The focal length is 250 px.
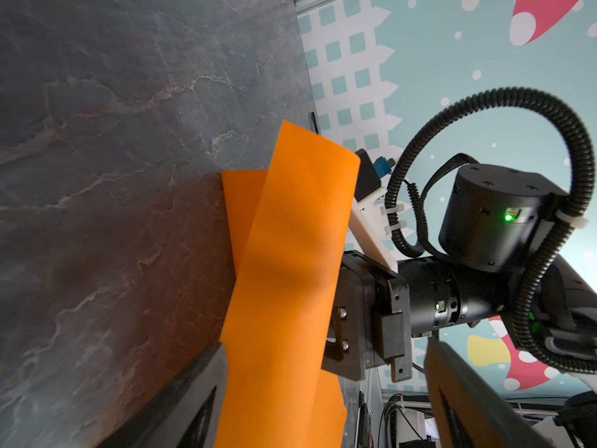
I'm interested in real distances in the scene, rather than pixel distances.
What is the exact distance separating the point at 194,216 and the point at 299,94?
0.299 m

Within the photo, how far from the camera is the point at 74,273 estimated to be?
4.34 inches

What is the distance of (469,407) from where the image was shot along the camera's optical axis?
0.064 metres

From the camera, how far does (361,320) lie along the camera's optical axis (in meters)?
0.167

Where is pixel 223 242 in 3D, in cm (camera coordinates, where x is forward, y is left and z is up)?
(19.3, 5.5, -1.3)

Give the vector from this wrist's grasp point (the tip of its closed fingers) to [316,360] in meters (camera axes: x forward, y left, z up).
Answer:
(0.024, 0.000, -0.013)

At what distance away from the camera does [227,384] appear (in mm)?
102

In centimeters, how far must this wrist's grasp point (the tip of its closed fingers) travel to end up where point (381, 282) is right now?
8.7

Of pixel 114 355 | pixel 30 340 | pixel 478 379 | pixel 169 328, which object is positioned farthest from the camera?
pixel 169 328

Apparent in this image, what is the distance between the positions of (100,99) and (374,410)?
2.570 ft

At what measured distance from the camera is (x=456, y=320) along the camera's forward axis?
0.632ft

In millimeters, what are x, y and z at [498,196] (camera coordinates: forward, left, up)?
(148, -128, 16)

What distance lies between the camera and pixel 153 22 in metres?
0.157

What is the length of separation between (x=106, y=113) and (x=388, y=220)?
18.7 cm

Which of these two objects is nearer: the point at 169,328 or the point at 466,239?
the point at 169,328

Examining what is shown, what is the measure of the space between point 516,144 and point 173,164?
0.592 meters

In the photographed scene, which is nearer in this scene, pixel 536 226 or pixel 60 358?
pixel 60 358

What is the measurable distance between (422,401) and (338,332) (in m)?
0.785

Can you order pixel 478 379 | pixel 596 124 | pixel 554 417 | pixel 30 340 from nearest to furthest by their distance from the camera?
1. pixel 478 379
2. pixel 30 340
3. pixel 554 417
4. pixel 596 124

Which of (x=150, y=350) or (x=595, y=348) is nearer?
(x=150, y=350)

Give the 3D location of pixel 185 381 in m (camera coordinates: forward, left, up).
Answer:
(0.078, 0.033, -0.043)

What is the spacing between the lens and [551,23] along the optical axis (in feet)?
1.228

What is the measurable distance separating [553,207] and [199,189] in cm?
23.2

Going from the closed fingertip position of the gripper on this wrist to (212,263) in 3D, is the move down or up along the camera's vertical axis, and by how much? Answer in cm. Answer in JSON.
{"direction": "up", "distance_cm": 2.3}

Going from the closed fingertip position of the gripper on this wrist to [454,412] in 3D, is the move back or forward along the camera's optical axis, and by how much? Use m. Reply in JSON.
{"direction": "back", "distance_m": 0.023}

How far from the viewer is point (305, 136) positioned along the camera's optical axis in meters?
0.110

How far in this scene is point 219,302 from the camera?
18.2 centimetres
